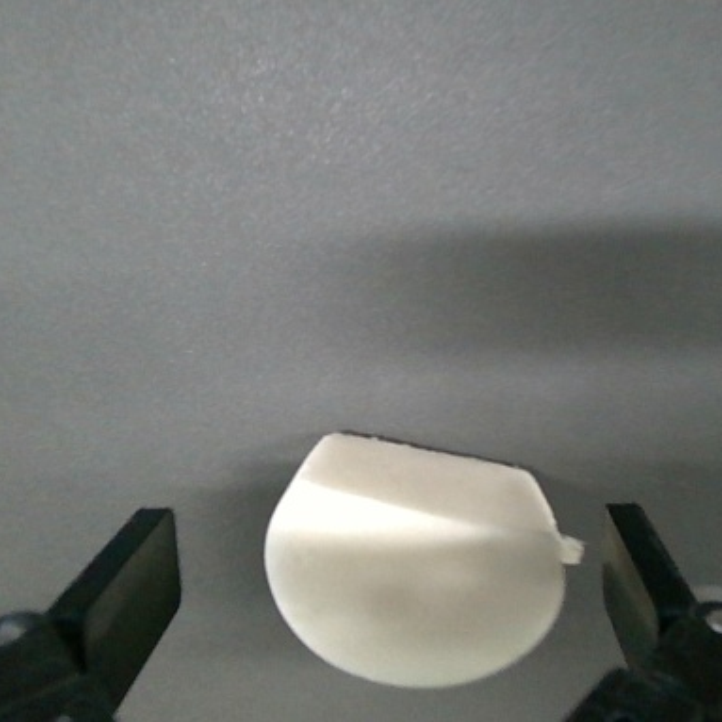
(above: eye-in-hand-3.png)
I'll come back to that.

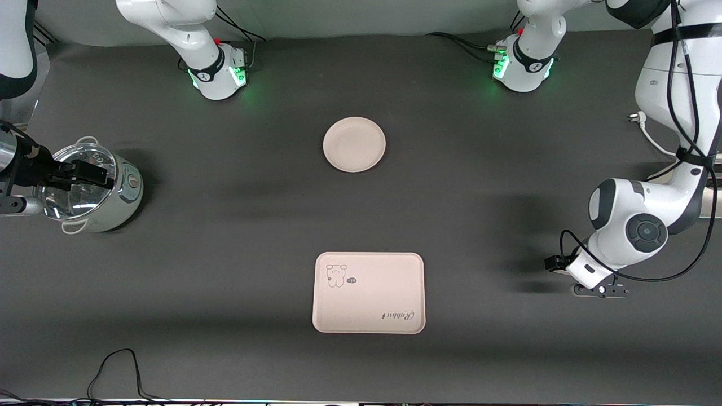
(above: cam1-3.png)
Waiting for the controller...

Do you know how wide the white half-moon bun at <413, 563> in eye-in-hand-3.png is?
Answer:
Around 6.5 centimetres
